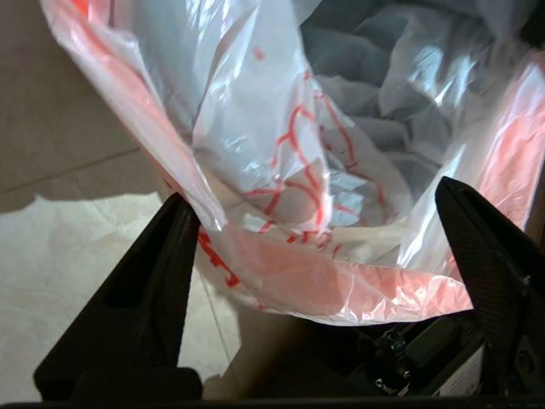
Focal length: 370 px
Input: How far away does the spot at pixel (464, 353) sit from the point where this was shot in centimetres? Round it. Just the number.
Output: 42
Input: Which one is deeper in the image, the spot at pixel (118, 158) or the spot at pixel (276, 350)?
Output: spot at pixel (276, 350)
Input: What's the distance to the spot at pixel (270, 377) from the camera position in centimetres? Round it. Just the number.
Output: 60
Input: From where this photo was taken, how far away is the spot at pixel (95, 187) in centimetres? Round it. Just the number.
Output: 38
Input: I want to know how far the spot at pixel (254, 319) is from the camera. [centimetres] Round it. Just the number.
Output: 55
